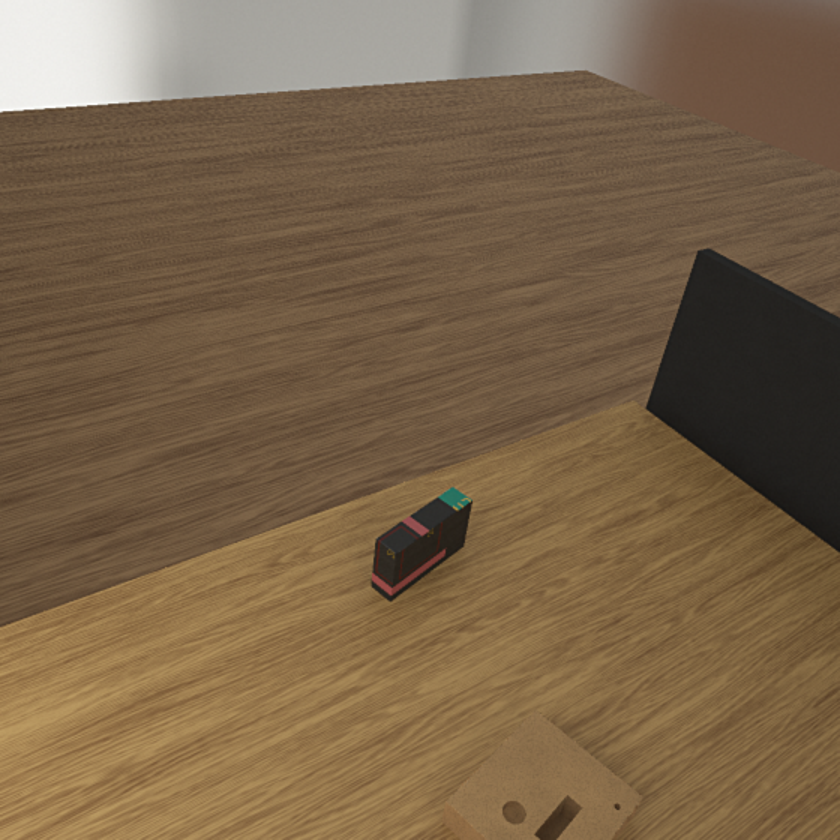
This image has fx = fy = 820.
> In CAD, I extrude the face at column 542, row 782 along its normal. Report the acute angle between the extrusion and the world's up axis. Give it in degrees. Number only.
0
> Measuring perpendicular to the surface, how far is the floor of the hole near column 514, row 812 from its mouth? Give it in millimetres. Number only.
8
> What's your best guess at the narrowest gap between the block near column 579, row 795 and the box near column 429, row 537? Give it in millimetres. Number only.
166
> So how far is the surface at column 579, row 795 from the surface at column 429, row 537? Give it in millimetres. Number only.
247
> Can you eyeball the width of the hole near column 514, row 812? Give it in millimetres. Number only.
17
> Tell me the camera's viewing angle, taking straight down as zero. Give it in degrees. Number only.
53
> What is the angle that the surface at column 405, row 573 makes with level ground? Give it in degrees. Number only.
90
